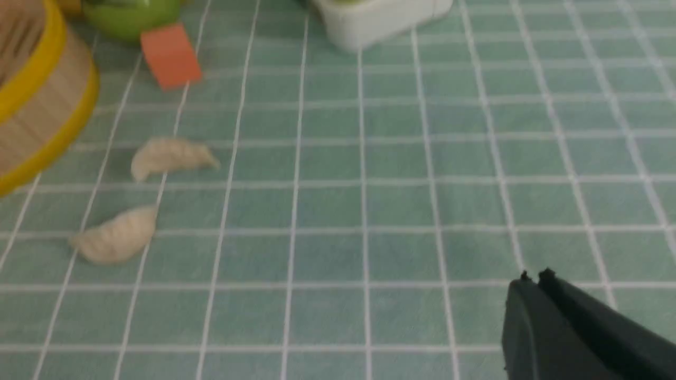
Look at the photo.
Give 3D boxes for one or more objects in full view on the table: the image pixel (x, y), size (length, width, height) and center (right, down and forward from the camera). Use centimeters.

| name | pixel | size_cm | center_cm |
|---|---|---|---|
| beige shell-shaped object | [119, 239] | [5.3, 2.6, 2.4] | [-14.0, 3.2, 31.4] |
| beige shell-shaped object | [158, 155] | [5.9, 1.6, 2.5] | [-11.8, -2.2, 34.8] |

